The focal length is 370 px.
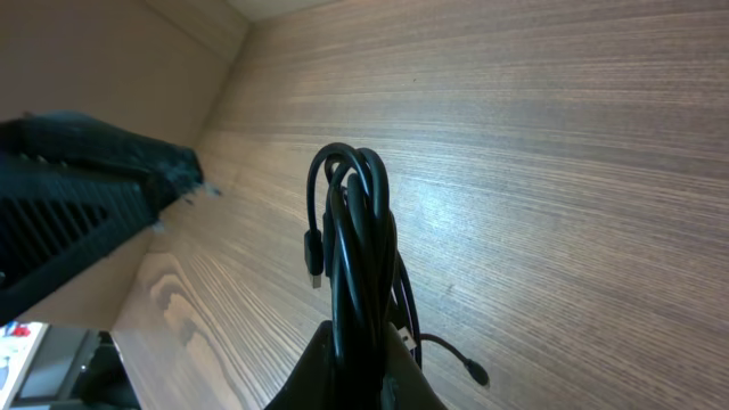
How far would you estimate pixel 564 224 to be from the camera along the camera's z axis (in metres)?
0.299

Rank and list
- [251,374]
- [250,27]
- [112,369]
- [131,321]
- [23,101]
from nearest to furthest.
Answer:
[251,374] → [23,101] → [131,321] → [250,27] → [112,369]

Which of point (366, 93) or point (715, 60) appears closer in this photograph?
point (715, 60)

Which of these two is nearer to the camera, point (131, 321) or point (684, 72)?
point (684, 72)

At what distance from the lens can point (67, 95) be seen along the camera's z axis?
0.692 meters

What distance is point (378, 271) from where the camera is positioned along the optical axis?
8.6 cm

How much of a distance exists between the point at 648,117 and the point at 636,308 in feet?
0.482

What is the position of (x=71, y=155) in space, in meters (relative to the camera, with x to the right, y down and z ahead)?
(-0.121, -0.020, 0.153)

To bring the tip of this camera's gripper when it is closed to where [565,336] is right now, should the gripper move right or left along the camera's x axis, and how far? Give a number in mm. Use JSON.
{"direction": "right", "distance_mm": 154}

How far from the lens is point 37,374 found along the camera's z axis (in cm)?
193.0

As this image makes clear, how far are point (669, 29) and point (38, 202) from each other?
1.382ft

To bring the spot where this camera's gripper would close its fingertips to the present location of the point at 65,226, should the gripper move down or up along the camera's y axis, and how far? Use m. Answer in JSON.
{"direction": "up", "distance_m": 0.027}

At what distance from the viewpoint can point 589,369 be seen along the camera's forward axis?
25.9cm

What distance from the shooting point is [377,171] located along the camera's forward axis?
0.320 feet

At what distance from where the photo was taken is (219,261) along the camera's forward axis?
0.623 m

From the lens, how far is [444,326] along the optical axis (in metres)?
0.337

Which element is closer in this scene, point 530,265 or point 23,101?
point 530,265

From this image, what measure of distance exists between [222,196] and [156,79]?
32.2 centimetres

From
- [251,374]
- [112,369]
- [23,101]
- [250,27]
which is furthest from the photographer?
[112,369]

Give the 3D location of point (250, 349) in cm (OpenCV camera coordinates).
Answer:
(-15.0, 19.7, 50.0)

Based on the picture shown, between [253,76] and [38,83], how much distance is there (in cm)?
38.0

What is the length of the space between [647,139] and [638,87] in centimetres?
4.8

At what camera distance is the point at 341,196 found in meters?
0.099

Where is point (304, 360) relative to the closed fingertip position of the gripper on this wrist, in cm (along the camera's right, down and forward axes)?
(-1.1, -0.5, -2.4)

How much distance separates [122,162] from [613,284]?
0.313 m

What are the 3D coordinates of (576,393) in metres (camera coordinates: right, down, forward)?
(0.153, 0.134, 0.259)

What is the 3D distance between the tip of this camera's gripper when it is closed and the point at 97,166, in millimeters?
135
